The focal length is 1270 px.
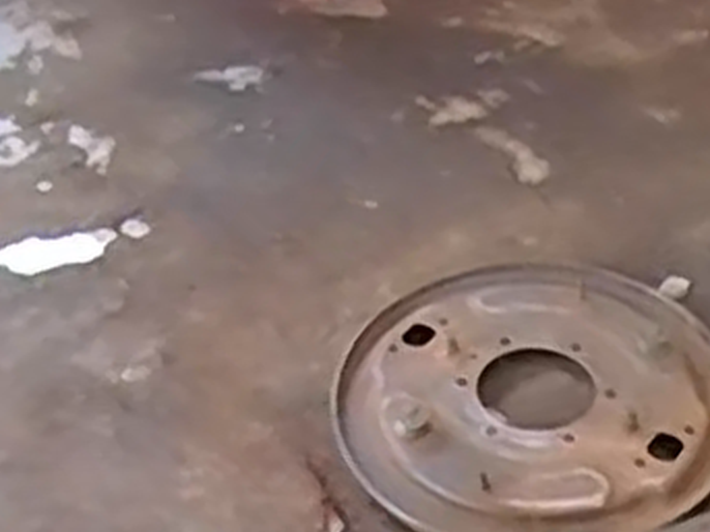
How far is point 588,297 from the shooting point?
100.4 centimetres

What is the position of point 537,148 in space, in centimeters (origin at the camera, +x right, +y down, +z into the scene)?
(17.2, -11.1, 119.1)

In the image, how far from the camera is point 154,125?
1.243 m

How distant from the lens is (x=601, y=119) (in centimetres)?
121.7

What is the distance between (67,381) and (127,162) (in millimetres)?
284

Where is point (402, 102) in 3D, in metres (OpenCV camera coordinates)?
(0.047, -0.160, 1.241)

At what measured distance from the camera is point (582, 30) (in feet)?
4.381

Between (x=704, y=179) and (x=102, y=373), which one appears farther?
(x=704, y=179)

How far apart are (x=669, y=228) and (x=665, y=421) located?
23.6 cm

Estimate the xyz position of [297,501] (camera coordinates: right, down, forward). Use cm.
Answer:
(-4.1, 16.7, 90.9)

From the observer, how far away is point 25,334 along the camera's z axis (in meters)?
1.043

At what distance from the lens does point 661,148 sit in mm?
1176

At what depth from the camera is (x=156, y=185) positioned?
1.184 m

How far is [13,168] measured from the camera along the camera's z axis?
1207 millimetres

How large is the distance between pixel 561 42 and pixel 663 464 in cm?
57.5

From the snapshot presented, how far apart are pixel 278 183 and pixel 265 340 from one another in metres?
0.197

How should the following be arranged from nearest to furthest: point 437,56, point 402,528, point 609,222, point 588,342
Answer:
1. point 402,528
2. point 588,342
3. point 609,222
4. point 437,56

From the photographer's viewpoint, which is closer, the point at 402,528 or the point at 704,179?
the point at 402,528

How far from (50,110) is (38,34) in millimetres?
134

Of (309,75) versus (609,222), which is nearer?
(609,222)

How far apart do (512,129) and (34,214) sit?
0.446 meters

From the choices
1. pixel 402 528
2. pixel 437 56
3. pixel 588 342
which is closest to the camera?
pixel 402 528

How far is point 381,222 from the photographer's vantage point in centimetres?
113.3
